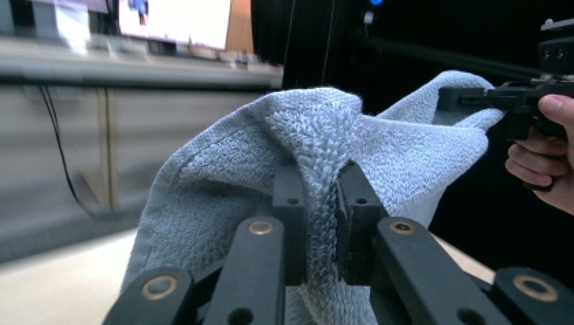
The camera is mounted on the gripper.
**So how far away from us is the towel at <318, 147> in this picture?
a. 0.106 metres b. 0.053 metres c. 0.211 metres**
a. 0.106 metres

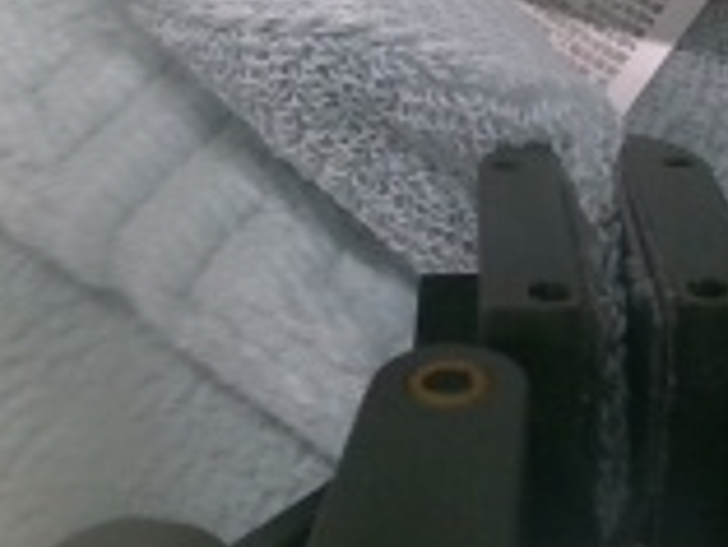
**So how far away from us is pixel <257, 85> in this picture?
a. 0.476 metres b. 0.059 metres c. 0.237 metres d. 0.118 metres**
d. 0.118 metres

